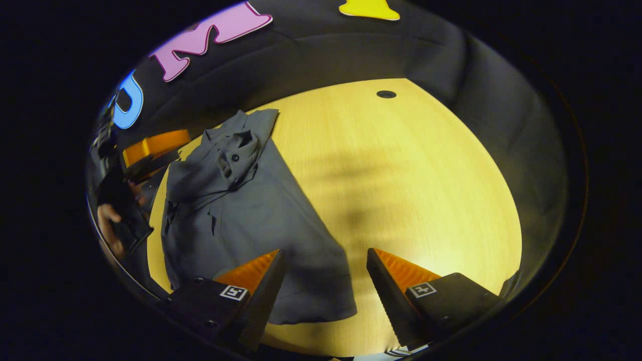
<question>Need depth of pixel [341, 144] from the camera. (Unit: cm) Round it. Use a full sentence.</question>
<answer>The distance between the lens and pixel [341, 144] is 29 cm.</answer>
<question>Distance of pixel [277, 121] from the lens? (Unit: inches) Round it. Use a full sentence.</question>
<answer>Pixel [277, 121] sits 16 in from the camera.</answer>
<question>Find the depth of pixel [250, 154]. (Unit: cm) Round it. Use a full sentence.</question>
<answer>Pixel [250, 154] has a depth from the camera of 29 cm.</answer>
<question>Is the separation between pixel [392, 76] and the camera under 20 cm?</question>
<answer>no</answer>
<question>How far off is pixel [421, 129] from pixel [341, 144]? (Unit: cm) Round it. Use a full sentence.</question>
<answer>The distance from pixel [341, 144] to pixel [421, 129] is 17 cm.</answer>
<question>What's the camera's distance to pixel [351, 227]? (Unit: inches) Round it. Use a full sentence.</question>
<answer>Seen from the camera, pixel [351, 227] lies at a depth of 8 in.</answer>
